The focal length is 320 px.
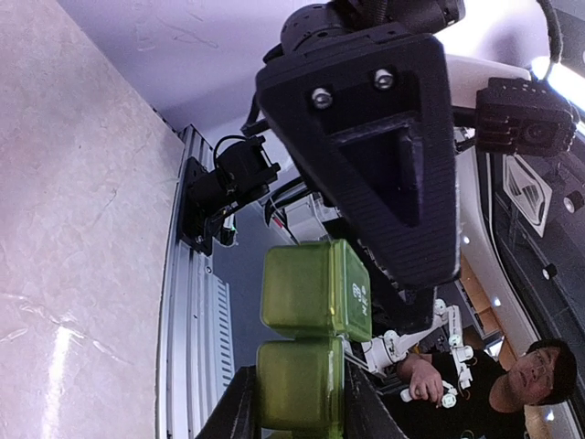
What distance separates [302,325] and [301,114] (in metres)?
0.07

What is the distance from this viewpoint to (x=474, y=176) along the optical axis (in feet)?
13.96

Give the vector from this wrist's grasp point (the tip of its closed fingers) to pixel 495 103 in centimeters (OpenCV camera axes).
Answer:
(8.7, -10.2, 2.2)

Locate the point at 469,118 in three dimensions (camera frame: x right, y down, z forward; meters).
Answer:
(0.083, -0.048, 0.133)

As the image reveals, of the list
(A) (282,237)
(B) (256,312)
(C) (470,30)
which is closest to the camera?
(B) (256,312)

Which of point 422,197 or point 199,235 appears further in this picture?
point 199,235

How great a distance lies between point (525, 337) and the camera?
3.71 meters

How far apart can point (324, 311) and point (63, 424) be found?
0.773 ft

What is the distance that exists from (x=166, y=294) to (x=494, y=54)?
853 mm

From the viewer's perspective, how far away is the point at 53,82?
0.990 feet

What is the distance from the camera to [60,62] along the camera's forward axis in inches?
12.70

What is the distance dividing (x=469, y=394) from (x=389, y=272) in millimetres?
1042

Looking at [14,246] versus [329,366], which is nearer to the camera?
[329,366]

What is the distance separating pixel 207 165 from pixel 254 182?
230 mm

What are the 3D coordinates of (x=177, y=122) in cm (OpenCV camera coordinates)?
(-24.7, -20.9, 63.8)

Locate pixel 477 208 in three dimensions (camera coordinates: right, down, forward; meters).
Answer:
(2.835, -0.171, 4.442)

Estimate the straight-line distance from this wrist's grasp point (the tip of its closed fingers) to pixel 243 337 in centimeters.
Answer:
39.3

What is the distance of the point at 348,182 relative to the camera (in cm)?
9.4

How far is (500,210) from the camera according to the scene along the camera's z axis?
3.90 m

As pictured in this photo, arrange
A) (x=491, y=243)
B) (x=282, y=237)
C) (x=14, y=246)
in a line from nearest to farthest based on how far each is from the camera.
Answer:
(x=14, y=246) < (x=282, y=237) < (x=491, y=243)

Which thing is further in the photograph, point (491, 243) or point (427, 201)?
point (491, 243)

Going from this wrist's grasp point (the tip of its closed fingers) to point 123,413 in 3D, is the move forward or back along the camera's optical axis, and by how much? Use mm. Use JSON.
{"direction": "forward", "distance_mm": 125}

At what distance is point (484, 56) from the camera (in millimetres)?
618

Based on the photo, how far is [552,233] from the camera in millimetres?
2932

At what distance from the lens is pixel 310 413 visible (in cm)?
6.9

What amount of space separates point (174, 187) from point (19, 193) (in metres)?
0.28

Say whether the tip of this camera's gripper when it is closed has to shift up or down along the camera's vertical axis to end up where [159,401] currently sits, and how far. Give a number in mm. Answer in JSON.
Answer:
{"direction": "down", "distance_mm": 127}
